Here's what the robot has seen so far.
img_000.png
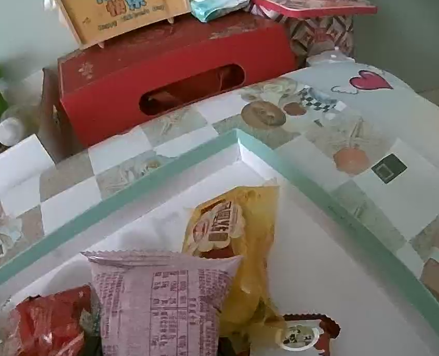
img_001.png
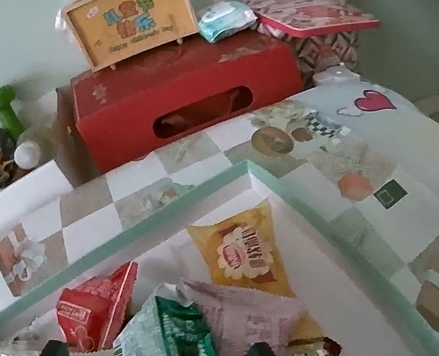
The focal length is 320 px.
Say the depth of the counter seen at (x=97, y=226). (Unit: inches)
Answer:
11.5 inches
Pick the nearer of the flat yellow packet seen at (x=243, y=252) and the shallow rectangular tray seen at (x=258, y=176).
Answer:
the flat yellow packet
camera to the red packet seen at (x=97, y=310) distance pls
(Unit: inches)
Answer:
6.8 inches
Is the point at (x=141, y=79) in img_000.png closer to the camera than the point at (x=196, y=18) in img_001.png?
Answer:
yes
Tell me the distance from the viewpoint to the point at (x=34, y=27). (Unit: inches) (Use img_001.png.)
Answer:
19.4 inches
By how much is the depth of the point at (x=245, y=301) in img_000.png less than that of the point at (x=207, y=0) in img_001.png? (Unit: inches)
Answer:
18.5 inches
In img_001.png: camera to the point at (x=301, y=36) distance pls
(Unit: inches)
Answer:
17.4 inches
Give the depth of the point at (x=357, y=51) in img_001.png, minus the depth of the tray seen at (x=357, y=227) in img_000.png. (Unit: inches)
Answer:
15.3 inches
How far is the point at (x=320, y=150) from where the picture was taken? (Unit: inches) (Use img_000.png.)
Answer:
10.4 inches
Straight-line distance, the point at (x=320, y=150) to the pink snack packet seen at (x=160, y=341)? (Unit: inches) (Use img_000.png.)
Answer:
8.6 inches
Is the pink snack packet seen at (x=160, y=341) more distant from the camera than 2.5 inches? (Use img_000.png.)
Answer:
yes
